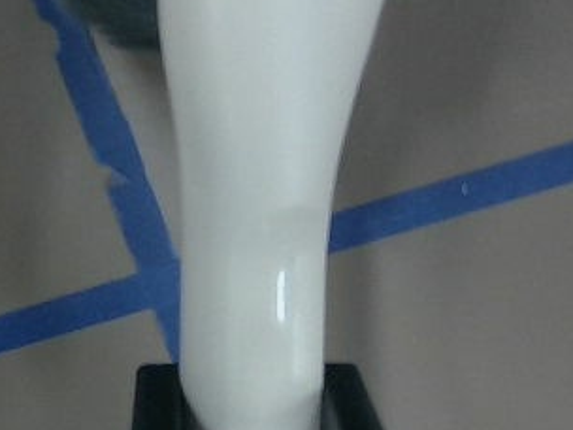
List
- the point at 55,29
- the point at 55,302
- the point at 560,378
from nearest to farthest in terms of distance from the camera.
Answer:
1. the point at 55,29
2. the point at 55,302
3. the point at 560,378

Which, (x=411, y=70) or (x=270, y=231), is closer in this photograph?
(x=270, y=231)

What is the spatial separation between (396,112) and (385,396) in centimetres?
7.3

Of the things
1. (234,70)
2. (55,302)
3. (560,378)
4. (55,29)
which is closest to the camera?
(234,70)

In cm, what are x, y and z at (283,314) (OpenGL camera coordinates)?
(-0.1, -1.6, -14.1)

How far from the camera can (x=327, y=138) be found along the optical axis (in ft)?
0.457

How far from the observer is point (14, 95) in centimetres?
18.0

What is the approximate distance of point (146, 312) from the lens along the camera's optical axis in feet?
0.673

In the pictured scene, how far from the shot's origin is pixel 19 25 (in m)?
0.175

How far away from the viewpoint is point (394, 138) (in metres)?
0.196

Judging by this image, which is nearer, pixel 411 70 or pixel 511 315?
pixel 411 70

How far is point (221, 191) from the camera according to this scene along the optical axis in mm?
137

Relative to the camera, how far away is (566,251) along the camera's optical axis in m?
0.213

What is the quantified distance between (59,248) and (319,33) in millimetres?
92

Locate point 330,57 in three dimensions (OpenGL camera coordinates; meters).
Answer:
(0.007, 0.024, -0.134)

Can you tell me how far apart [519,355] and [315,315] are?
3.72 inches

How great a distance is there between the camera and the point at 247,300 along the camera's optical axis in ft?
0.457

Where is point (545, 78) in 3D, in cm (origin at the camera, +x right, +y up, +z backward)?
(5.5, 2.9, -19.5)

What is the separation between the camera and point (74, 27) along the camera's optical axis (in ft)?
0.579

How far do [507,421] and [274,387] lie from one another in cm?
10.8

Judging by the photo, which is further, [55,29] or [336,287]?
[336,287]

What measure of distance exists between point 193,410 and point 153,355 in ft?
0.221

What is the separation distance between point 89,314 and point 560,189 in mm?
111
